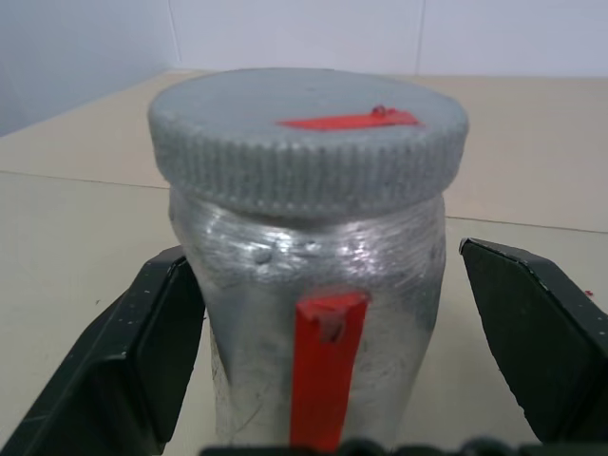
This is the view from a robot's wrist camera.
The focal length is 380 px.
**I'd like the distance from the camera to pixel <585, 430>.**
6.0 centimetres, roughly.

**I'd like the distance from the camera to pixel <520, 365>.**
7.3 centimetres, roughly.

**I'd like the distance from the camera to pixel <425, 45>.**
56.2 centimetres, roughly.

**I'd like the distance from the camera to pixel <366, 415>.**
7.3 centimetres, roughly.

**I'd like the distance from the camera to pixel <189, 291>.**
7.8 centimetres, roughly.

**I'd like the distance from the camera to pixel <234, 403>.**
7.2 centimetres, roughly.

